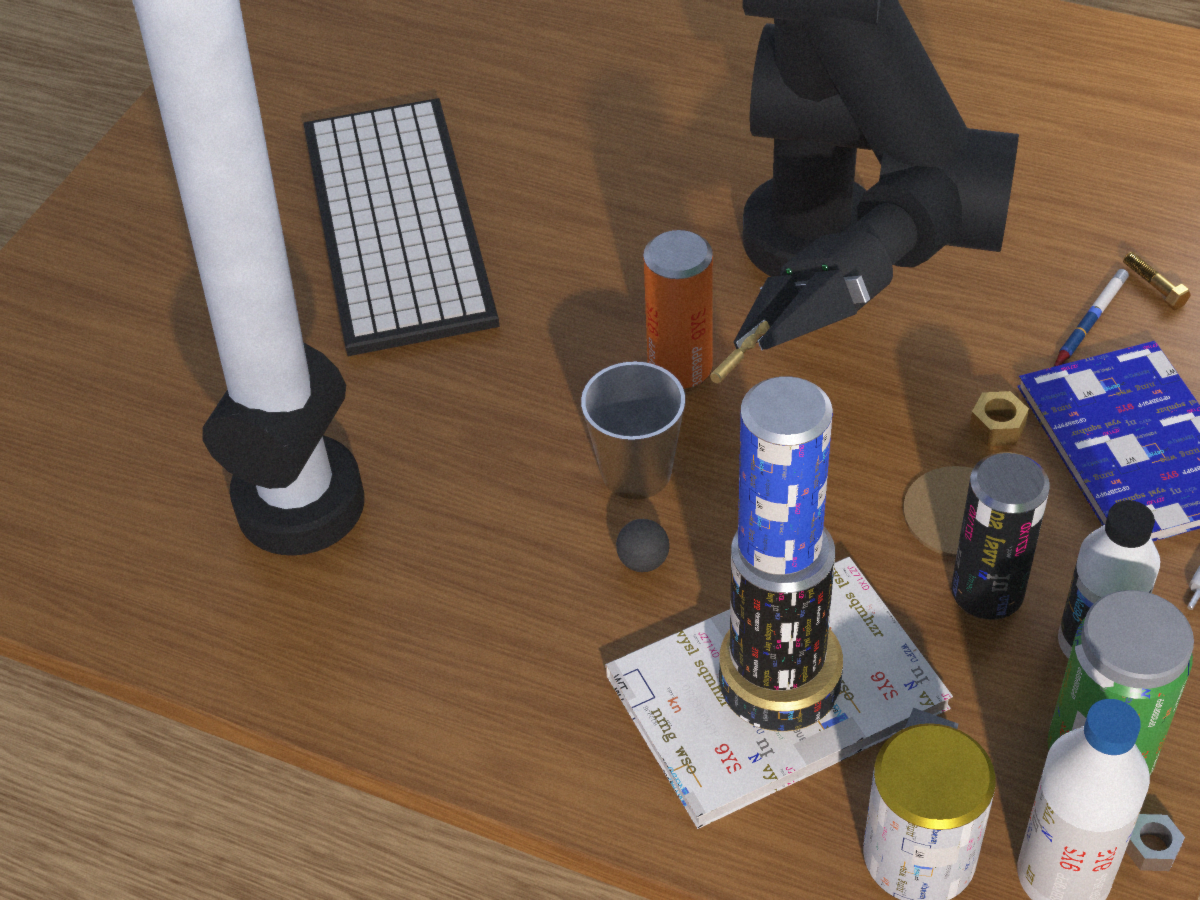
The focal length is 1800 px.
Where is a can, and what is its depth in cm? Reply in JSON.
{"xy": [783, 474], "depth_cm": 105.0}
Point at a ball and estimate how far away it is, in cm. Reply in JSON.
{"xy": [642, 545], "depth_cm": 132.3}
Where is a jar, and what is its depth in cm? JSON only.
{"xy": [1127, 666], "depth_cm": 110.9}
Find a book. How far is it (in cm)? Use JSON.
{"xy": [746, 754], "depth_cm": 122.8}
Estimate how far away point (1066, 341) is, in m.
1.472
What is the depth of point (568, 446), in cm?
143.4
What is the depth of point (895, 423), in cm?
143.4
